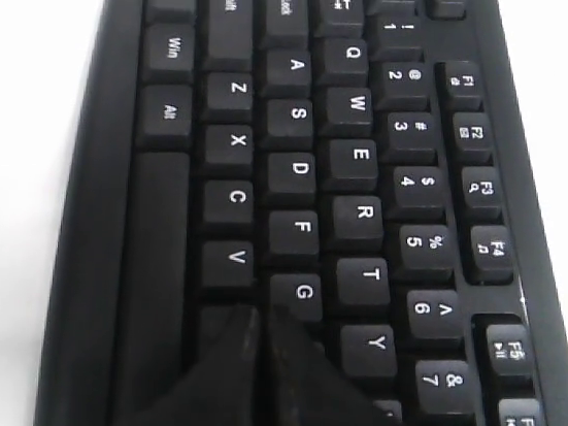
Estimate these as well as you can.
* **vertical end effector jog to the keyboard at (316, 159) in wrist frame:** 0.038 m up
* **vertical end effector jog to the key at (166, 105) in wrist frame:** 0.053 m up
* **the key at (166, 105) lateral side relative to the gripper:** Left
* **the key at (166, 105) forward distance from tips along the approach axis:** 0.063 m
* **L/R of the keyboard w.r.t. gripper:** Right
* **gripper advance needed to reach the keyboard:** 0.054 m
